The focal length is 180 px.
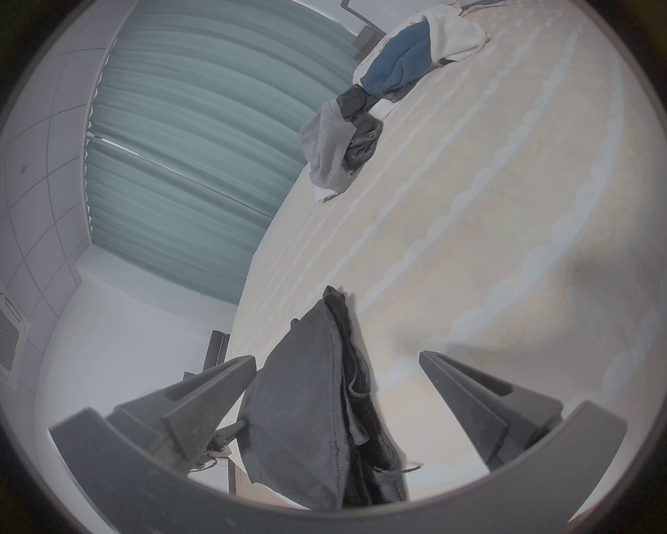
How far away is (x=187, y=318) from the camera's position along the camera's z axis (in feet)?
6.34

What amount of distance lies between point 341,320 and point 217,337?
2.65m

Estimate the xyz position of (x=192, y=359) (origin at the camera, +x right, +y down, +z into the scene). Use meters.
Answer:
(-1.904, 1.240, 1.886)

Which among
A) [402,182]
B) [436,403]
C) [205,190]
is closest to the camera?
[436,403]

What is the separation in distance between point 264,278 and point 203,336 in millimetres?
2387

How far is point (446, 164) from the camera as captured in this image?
0.15 metres

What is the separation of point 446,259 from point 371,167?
230mm

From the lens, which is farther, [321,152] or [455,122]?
[321,152]

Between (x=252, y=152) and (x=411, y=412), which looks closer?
(x=411, y=412)

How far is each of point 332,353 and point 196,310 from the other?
8.984ft

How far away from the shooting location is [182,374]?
168.2 centimetres

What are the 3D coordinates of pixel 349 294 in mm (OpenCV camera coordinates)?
(19, 31, 202)

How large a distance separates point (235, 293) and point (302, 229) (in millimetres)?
2281

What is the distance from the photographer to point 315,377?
0.18 metres

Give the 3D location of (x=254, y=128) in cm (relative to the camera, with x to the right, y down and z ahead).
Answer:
(-60.3, -106.6, 109.9)

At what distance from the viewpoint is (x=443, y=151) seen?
0.15 meters

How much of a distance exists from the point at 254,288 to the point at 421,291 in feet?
2.69

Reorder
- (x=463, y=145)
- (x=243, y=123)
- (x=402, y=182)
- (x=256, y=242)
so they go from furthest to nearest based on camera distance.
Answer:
(x=256, y=242) > (x=243, y=123) > (x=402, y=182) > (x=463, y=145)

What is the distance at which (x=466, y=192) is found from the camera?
0.12m

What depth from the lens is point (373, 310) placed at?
164mm

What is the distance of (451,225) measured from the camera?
0.413 ft

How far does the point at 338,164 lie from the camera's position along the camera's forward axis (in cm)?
29.0

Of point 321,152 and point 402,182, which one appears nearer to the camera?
point 402,182
